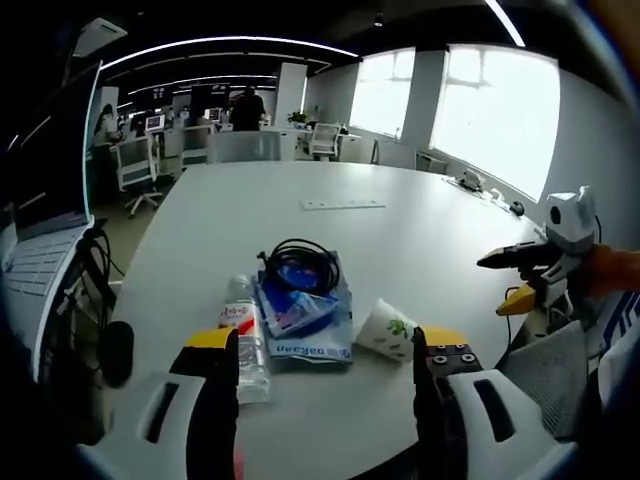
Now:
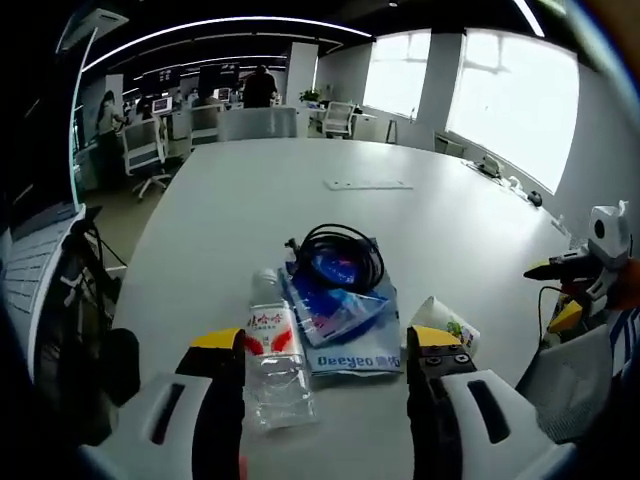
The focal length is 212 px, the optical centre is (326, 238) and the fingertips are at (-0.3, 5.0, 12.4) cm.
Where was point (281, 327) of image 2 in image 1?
[246, 317]
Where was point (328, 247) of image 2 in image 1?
[294, 259]
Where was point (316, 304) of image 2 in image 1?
[279, 304]
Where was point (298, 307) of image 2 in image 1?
[264, 306]
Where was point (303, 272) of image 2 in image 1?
[270, 279]
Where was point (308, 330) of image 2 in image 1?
[272, 325]
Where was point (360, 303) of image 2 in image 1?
[312, 302]
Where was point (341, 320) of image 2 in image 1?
[296, 315]
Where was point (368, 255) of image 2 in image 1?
[328, 265]
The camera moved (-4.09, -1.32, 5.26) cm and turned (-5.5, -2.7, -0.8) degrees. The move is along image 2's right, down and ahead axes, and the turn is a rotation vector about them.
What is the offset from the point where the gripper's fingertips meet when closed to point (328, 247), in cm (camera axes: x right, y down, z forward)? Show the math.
In image 1: (294, 259)
Lens distortion: small
With the camera's turn undone = (294, 259) rotated by (5.5, 2.7, 0.8) degrees = (304, 238)
Disparity in x = 304 - 328 = -24 px
Pixels from centre = 304 - 326 = -22 px
Depth = (focal length * move right - pixels from centre * move ahead) / disparity = (212 * (-4.09) - (-22) * 5.26) / (-24) = (-867.08 - (-115.72)) / (-24) = -751.36 / (-24) = 31.3 cm
Right of the camera = (x - centre x) * depth / focal length = (328 - 326) * 31.3 / 212 = 0.3 cm
Down from the camera = (y - centre y) * depth / focal length = (247 - 238) * 31.3 / 212 = 1.3 cm
Offset = (right, down, depth) - fingertips = (0.3, 1.3, 31.3) - (-0.3, 5.0, 12.4) = (0.6, -3.7, 18.9) cm
Between the fingers? no
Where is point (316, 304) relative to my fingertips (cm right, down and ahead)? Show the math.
In image 1: (279, 304)
Lens distortion: too large to triangulate
Estimated depth ~ 23.4 cm
Right of the camera ~ -1.2 cm
Down from the camera ~ 7.5 cm
Offset = (right, down, depth) - fingertips = (-1.2, 7.5, 23.4) - (-0.3, 5.0, 12.4) = (-0.9, 2.5, 11.0) cm
Between the fingers? no
